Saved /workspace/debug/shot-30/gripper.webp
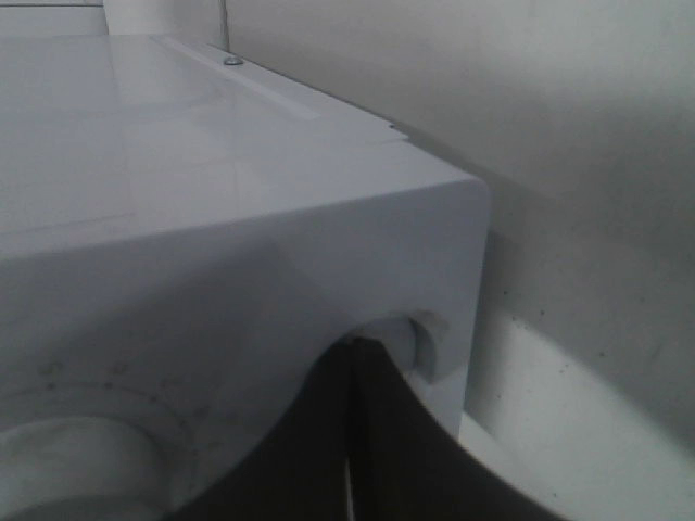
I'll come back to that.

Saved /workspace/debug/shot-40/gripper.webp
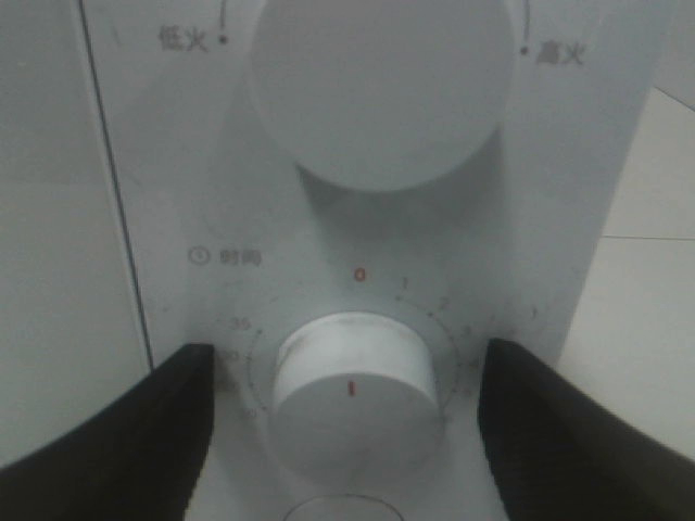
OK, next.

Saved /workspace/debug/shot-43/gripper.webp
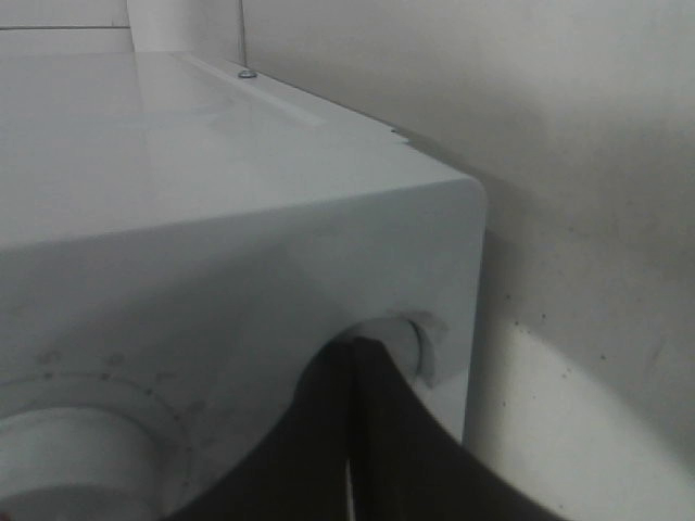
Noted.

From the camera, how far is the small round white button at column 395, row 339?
11.8 centimeters
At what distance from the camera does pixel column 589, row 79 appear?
10.9 centimeters
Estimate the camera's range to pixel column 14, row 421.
8.5 centimeters
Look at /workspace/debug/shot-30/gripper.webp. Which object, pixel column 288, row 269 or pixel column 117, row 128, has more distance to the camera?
Pixel column 117, row 128
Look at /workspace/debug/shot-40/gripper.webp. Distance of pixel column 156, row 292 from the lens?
11.3 centimeters
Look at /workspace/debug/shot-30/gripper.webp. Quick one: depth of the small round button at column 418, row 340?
12.0 centimeters
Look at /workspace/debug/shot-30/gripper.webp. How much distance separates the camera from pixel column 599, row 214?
11.1 centimeters
